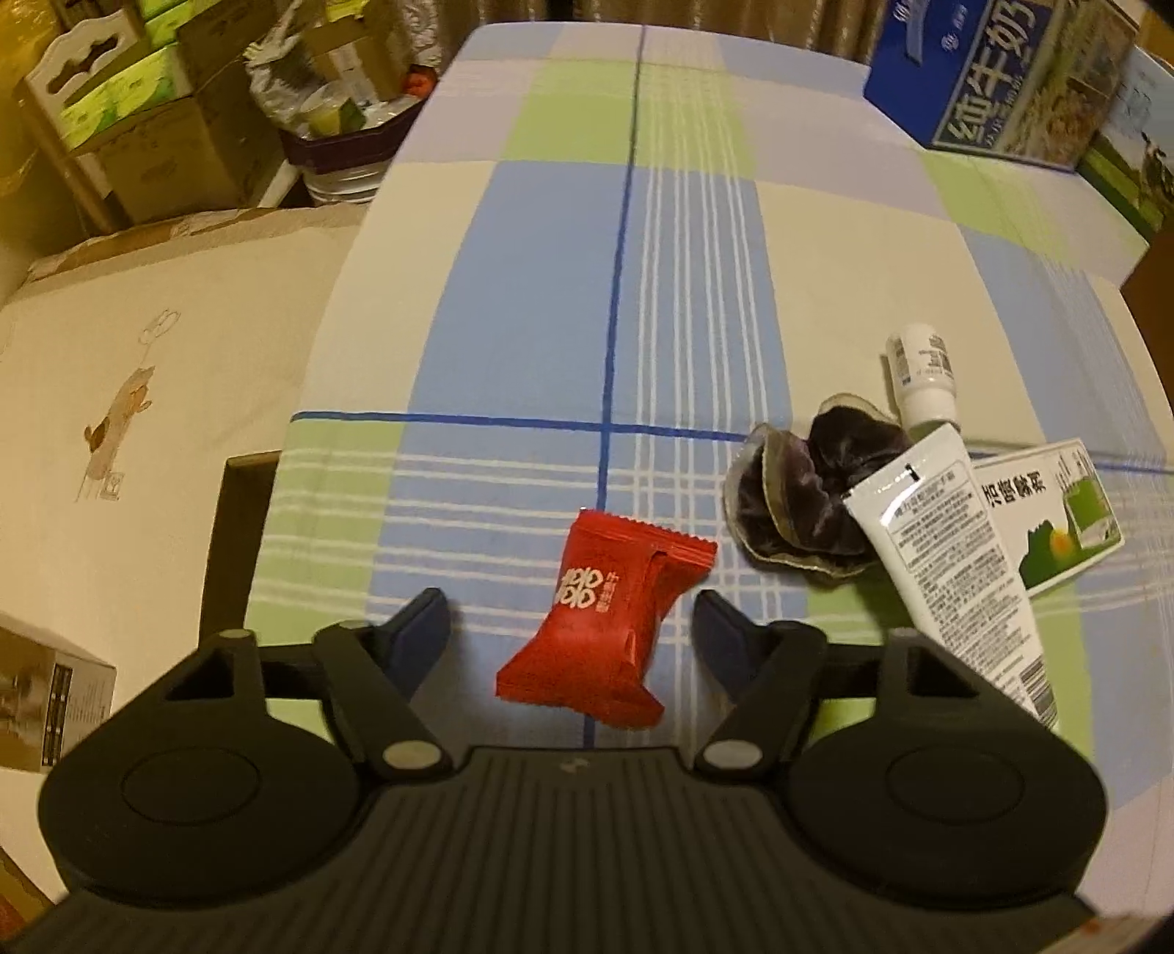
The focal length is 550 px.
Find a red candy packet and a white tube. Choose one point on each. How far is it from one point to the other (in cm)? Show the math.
Red candy packet: pixel (608, 624), depth ≈ 14.4 cm
White tube: pixel (946, 565), depth ≈ 13.7 cm
Gap across the image ≈ 10.5 cm
Depth gap = 14.4 - 13.7 = 0.7 cm
Straight-line distance = sqrt(gap across the image^2 + depth gap^2) = sqrt(10.5^2 + 0.7^2) = 10.5 cm
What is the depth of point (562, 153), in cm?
28.1
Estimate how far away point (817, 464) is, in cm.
16.5
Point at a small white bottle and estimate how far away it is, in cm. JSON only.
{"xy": [920, 374], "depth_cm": 18.3}
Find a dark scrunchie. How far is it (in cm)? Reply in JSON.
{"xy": [807, 500], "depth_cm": 15.4}
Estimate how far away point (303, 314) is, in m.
0.598
